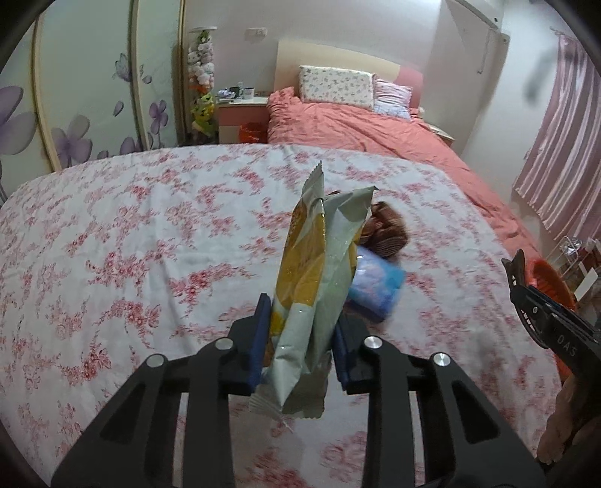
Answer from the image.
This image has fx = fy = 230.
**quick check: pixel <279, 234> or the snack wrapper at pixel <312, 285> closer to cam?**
The snack wrapper at pixel <312, 285>.

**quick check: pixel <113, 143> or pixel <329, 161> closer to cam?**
Pixel <329, 161>.

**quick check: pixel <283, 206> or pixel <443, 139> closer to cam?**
Pixel <283, 206>.

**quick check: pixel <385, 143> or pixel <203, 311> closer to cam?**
Pixel <203, 311>.

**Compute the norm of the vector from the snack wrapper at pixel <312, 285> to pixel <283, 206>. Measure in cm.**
~19 cm.

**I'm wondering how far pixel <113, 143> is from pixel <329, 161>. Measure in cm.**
~123 cm.

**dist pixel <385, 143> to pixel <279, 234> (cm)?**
~128 cm.

